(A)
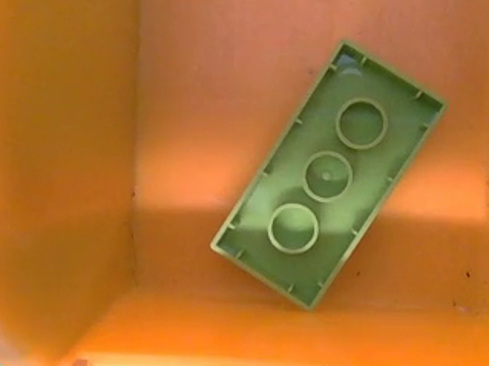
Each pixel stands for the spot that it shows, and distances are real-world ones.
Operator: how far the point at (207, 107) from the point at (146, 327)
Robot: 64 mm
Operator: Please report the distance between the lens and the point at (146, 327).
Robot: 147 mm
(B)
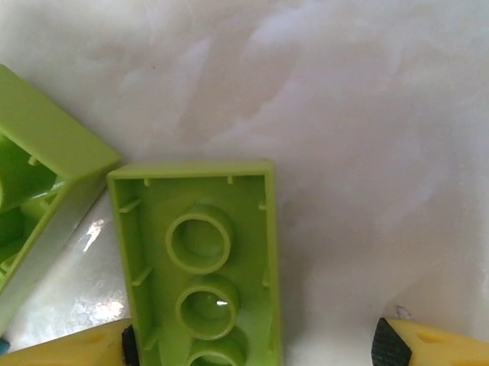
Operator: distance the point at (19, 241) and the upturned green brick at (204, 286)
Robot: 42 mm
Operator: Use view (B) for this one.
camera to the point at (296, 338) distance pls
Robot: 93 mm
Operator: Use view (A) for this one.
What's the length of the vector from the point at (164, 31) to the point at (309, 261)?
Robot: 78 mm
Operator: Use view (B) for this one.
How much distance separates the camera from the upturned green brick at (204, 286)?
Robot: 82 mm
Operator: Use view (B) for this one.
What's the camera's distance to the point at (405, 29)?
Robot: 72 mm
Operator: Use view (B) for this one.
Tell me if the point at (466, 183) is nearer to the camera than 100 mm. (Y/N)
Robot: Y
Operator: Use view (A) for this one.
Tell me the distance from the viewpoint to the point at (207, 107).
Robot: 174 mm
